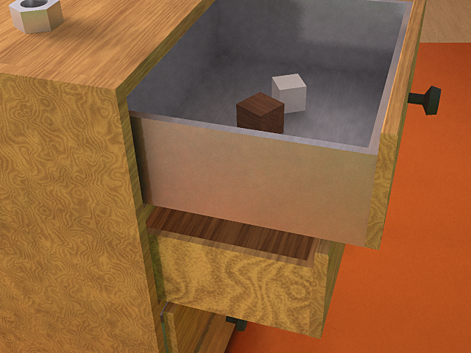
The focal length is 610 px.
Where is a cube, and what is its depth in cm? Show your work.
Location: (260, 114)
Edges: (236, 107), (284, 115)
Apparent span = sqrt((284 - 236)^2 + (115 - 107)^2) = 49 px
Real span ≈ 4.8 cm
Distance from the camera = focal length * real span / apparent span = 610 * 4.8 / 49 = 59.8 cm
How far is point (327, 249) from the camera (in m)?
0.52
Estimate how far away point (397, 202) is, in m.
1.16
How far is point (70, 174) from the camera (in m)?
0.52
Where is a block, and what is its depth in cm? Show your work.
Location: (289, 92)
Edges: (286, 75), (291, 112)
Apparent span = sqrt((291 - 286)^2 + (112 - 75)^2) = 37 px
Real span ≈ 4.1 cm
Distance from the camera = focal length * real span / apparent span = 610 * 4.1 / 37 = 67.6 cm
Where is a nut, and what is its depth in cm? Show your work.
Location: (36, 16)
Edges: (11, 16), (62, 16)
Apparent span = 62 - 11 = 51 px
Real span ≈ 4.4 cm
Distance from the camera = focal length * real span / apparent span = 610 * 4.4 / 51 = 52.6 cm
